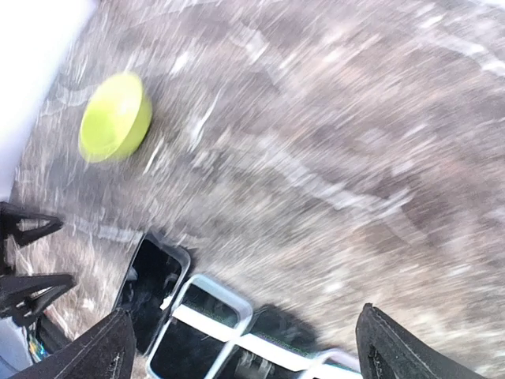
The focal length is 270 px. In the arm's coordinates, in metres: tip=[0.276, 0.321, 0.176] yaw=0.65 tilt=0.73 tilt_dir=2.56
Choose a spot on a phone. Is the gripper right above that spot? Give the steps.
Phone: at (211, 316)
Going straight down, the gripper lands at: (296, 282)
Gap right in the image ≈ -0.086 m
Gap up in the image ≈ -0.037 m
Image right, in the arm's axes = (cos(yaw), sin(yaw)) = (cos(0.65), sin(0.65)) = (0.796, 0.605)
Image up, in the arm's axes = (-sin(yaw), cos(yaw)) = (-0.605, 0.796)
Move = gap right * image right + gap up * image up = -0.086 * (0.796, 0.605) + (-0.037) * (-0.605, 0.796) = (-0.046, -0.081) m
Target = tip + move = (0.276, 0.321) + (-0.046, -0.081) = (0.230, 0.240) m
Distance to move = sqrt((-0.046)^2 + (-0.081)^2) = 0.093 m
Lined up (within 0.02 m)? 0.093 >= 0.02, so no
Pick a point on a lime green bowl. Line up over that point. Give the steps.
Lime green bowl: at (118, 114)
Going straight down, the gripper lands at: (296, 282)
Gap right in the image ≈ -0.241 m
Gap up in the image ≈ 0.222 m
Image right, in the arm's axes = (cos(yaw), sin(yaw)) = (cos(0.65), sin(0.65)) = (0.796, 0.605)
Image up, in the arm's axes = (-sin(yaw), cos(yaw)) = (-0.605, 0.796)
Move = gap right * image right + gap up * image up = -0.241 * (0.796, 0.605) + 0.222 * (-0.605, 0.796) = (-0.326, 0.031) m
Target = tip + move = (0.276, 0.321) + (-0.326, 0.031) = (-0.050, 0.352) m
Distance to move = sqrt((-0.326)^2 + 0.031^2) = 0.327 m
Lined up before moving (within 0.02 m)? 0.327 >= 0.02, so no
